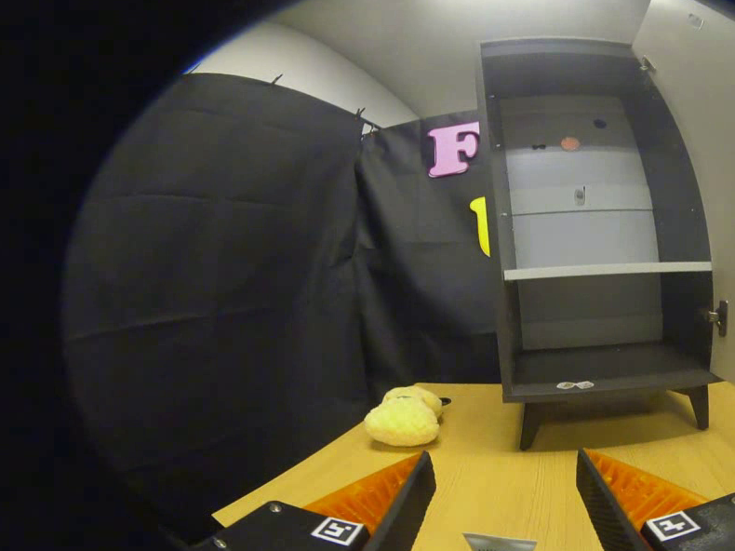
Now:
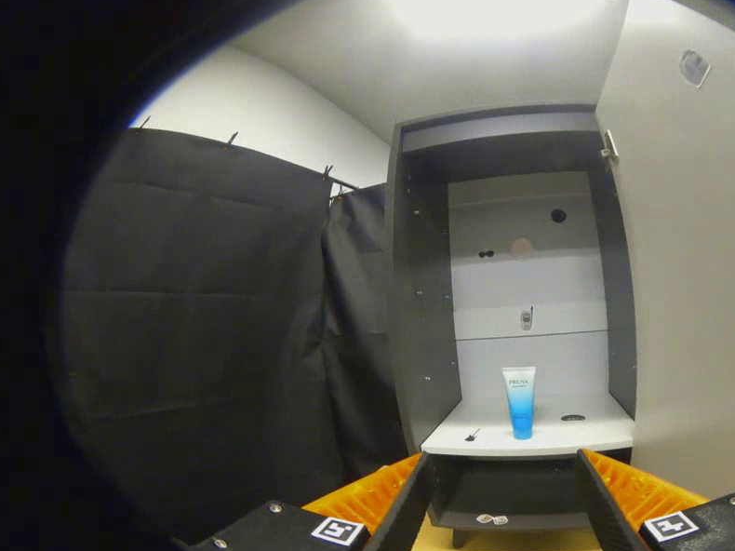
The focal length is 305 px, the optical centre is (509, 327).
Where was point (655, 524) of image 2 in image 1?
on the gripper
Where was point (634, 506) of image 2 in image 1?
on the gripper
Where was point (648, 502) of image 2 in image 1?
on the gripper
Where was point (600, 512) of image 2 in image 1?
on the gripper
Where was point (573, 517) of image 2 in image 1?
hidden
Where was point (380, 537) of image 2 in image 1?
on the gripper
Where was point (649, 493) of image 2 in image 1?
on the gripper
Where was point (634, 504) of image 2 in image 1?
on the gripper
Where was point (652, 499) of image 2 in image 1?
on the gripper
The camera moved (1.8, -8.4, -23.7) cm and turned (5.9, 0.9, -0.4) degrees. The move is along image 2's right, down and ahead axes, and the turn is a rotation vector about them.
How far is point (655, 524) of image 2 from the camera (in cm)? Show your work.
Same point in image 1: it moves with the camera, so can't triangulate
Depth by eye ≈ 6.5 cm
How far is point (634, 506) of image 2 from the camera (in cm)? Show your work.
Same point in image 1: it moves with the camera, so can't triangulate
Depth by eye ≈ 8.8 cm
